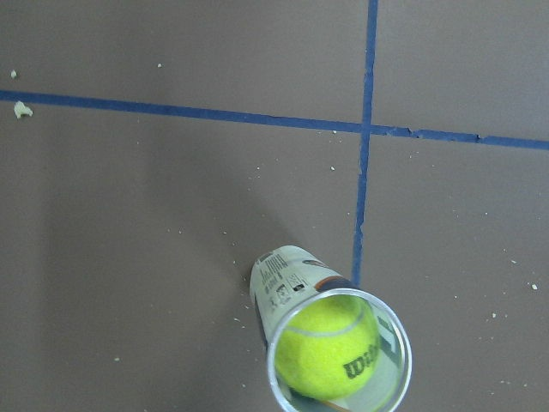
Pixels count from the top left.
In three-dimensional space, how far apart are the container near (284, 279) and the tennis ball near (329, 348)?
Estimated: 53 mm.
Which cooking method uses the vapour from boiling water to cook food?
Steaming.
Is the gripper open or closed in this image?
No gripper is visible.
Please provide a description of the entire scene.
A clear cylindrical container with a printed label stands on a brownish-grey surface, with a yellow-green tennis ball visible through its open end. Blue lines cross the surface behind it. Small pale specks of debris are scattered around.
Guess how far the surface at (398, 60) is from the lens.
Looks like 417 mm.
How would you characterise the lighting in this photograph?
Fairly dim, with soft shadows.
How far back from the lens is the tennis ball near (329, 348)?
It's 233 mm away.
